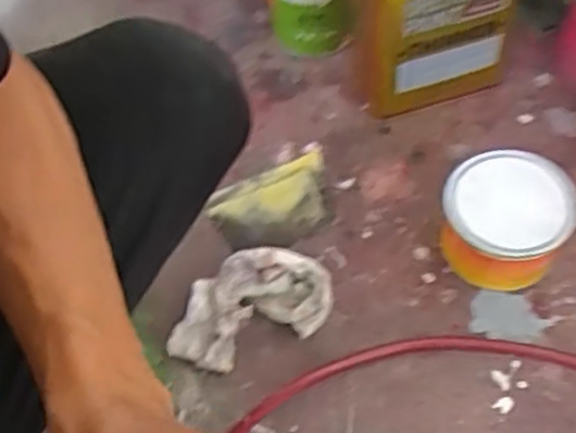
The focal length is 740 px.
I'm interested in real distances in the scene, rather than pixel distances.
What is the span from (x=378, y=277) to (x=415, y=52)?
0.241 metres

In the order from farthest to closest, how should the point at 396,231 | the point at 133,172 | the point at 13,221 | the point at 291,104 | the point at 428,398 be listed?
1. the point at 291,104
2. the point at 396,231
3. the point at 428,398
4. the point at 133,172
5. the point at 13,221

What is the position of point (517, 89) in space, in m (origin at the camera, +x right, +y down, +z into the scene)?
(0.273, -0.150, 0.868)

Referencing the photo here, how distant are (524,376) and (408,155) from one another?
0.280 metres

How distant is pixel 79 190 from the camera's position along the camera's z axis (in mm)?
379

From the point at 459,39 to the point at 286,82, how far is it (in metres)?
0.231

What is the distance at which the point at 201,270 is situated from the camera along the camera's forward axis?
0.789 meters

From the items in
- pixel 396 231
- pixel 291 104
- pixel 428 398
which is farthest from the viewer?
pixel 291 104

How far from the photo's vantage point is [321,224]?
805 mm

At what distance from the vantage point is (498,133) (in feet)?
2.772

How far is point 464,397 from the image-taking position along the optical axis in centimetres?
69.4

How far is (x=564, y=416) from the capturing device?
26.51 inches

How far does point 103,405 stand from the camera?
314 mm

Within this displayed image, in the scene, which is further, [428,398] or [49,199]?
[428,398]

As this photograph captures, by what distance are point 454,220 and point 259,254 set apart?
0.196 meters

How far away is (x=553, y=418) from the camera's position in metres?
0.674

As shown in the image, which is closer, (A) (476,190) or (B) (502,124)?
(A) (476,190)

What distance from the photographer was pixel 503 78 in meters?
0.870

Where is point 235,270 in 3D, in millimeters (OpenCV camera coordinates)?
(-53, 54, 746)

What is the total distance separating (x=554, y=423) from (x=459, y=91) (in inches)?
15.24

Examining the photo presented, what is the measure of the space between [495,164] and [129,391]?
1.670ft

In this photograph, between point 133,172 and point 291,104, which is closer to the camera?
point 133,172

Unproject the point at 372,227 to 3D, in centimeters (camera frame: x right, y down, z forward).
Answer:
(9.3, 1.3, 80.5)
